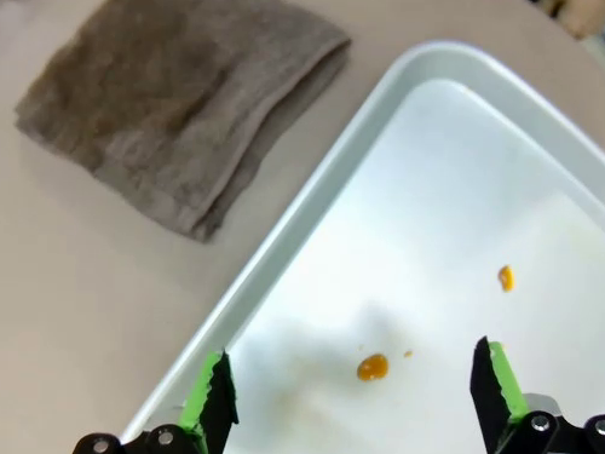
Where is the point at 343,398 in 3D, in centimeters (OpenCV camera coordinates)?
(2.4, 9.6, 23.5)

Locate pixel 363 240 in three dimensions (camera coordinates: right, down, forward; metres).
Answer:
(0.035, 0.007, 0.249)

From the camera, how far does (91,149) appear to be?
0.755 ft

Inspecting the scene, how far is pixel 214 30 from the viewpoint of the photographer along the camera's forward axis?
0.830 ft

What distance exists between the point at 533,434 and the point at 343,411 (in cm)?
16.8

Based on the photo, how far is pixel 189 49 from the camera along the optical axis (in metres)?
0.25

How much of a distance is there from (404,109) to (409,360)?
14.9 cm

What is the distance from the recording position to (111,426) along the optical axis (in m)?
0.23

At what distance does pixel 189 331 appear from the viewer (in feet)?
0.78

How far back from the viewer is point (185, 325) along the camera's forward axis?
236 millimetres

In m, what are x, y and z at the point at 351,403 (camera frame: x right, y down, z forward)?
(0.029, 0.099, 0.235)

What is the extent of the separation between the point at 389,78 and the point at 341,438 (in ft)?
0.68

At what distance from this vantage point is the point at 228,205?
245 millimetres

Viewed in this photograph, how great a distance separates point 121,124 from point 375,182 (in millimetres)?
152

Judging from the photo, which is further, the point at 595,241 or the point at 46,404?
the point at 595,241

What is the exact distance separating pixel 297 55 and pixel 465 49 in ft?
0.34

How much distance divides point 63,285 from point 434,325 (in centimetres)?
22.0

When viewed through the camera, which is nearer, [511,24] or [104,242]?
[104,242]

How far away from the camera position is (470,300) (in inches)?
9.75

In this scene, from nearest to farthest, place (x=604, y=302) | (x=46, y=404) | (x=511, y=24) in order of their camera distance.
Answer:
(x=46, y=404) → (x=604, y=302) → (x=511, y=24)

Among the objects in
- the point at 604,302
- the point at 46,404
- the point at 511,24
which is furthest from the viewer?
the point at 511,24

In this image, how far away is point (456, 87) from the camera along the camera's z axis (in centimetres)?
26.7
